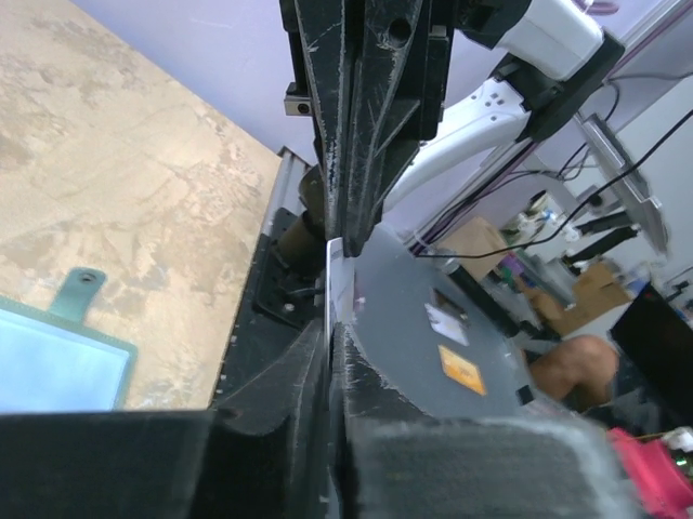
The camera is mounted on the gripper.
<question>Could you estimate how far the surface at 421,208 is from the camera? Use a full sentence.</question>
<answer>The distance between the camera and the surface at 421,208 comes out to 31.4 inches.</answer>
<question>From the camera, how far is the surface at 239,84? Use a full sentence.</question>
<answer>Looking through the camera, the surface at 239,84 is about 26.0 inches away.</answer>
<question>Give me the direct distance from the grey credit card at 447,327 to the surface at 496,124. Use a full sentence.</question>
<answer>A straight line from the grey credit card at 447,327 to the surface at 496,124 would be 13.9 inches long.</answer>
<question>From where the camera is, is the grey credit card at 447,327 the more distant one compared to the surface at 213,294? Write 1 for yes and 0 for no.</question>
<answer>1</answer>
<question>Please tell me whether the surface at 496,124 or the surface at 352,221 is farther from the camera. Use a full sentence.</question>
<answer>Of the surface at 496,124 and the surface at 352,221, the more remote from the camera is the surface at 496,124.</answer>
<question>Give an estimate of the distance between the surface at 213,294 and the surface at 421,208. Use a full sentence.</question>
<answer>The direct distance between the surface at 213,294 and the surface at 421,208 works out to 19.4 inches.</answer>
